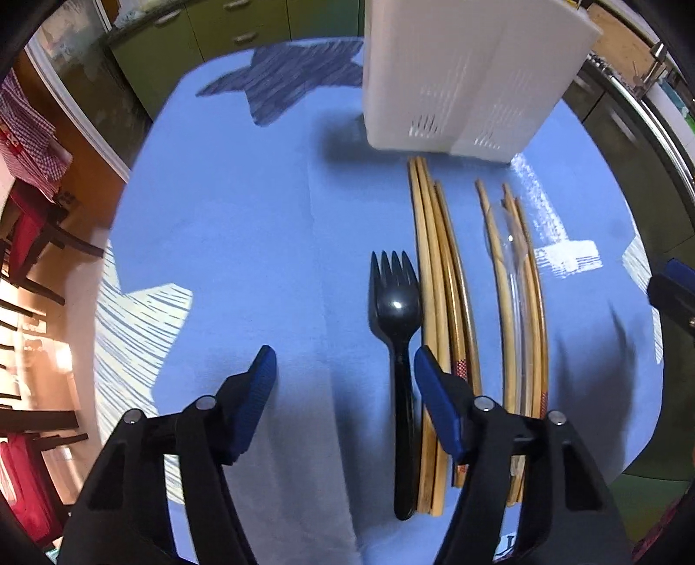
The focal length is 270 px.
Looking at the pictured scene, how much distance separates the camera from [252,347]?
164 millimetres

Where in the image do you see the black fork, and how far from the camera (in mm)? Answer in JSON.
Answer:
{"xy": [398, 330], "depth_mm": 154}

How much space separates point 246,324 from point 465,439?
0.15 metres

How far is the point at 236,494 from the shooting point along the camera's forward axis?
0.13m

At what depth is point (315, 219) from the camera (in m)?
0.19

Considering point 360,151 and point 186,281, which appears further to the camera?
point 360,151

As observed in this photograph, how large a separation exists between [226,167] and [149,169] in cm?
10.5

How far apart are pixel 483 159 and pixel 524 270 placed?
0.11m

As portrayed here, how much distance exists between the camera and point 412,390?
15.1cm

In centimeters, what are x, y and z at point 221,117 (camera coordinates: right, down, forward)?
(-13.3, -18.1, 22.5)

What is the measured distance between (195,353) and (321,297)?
0.10 meters

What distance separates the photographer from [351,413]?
6.05 inches

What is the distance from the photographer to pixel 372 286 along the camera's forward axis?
0.18 metres

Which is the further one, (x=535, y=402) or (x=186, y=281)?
(x=186, y=281)

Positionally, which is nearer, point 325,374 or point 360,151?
point 325,374

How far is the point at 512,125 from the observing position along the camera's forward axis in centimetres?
15.2

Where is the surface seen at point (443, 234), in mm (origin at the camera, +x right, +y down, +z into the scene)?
(68, -35, 174)

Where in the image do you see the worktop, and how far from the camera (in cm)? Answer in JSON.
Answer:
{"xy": [243, 244], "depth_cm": 18.4}

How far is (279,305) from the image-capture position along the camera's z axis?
0.17 m
